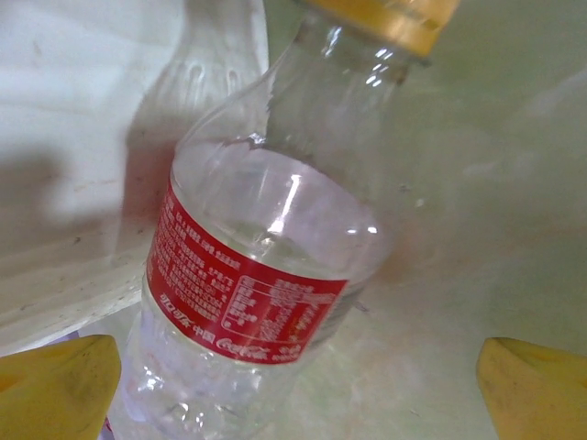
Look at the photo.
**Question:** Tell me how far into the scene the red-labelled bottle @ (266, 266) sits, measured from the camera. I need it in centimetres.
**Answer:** About 7.3 centimetres from the camera.

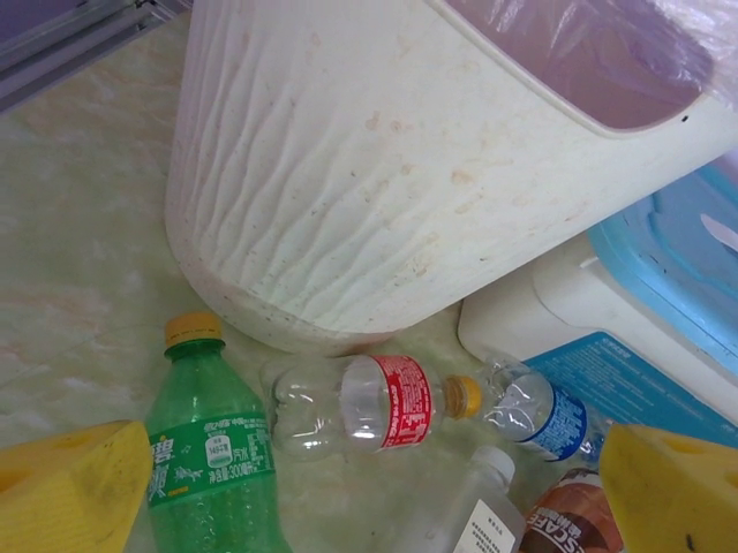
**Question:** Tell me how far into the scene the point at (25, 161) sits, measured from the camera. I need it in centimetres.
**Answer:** About 28.8 centimetres from the camera.

